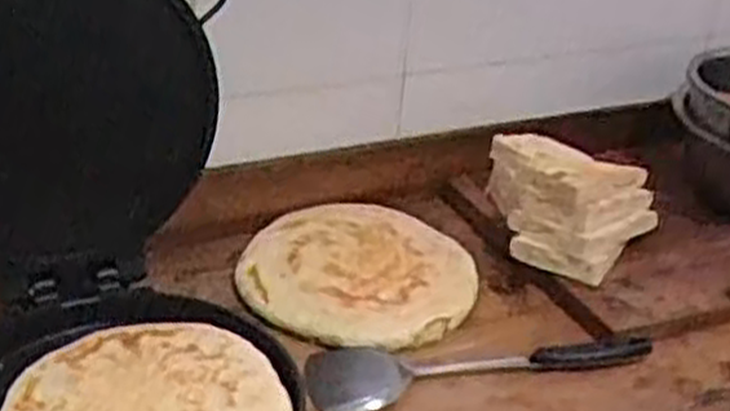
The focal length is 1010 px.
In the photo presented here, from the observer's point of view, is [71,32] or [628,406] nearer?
[71,32]

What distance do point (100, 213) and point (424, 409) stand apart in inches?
13.65

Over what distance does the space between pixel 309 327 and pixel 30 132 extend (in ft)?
1.052

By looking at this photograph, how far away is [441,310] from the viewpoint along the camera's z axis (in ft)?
3.324

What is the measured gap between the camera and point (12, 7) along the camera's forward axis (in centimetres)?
78.5

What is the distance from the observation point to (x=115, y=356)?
0.814m

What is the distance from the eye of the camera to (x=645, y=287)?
1099 millimetres

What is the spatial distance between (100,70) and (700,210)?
2.277 feet

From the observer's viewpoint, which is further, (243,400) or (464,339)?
(464,339)

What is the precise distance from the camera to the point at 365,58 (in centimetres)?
104.9

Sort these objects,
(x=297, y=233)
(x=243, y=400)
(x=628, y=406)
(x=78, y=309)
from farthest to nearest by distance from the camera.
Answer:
(x=297, y=233) → (x=628, y=406) → (x=78, y=309) → (x=243, y=400)

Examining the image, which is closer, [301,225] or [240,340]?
[240,340]

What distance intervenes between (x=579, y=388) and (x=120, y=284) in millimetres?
439

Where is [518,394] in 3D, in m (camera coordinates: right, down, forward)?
(0.141, 0.175, 0.942)

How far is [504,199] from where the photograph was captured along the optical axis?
3.676 feet

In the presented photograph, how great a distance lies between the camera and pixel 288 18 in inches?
39.91

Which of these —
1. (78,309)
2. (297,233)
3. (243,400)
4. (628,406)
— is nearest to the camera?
(243,400)

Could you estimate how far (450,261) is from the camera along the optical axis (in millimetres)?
1088

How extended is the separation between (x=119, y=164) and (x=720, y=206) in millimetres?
678

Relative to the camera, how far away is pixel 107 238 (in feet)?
3.026

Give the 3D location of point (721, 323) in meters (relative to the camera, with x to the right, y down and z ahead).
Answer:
(0.366, 0.122, 1.075)

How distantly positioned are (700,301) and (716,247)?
0.332 feet

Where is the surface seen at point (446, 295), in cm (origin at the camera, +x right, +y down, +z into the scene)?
(8.2, 9.1, 103.2)
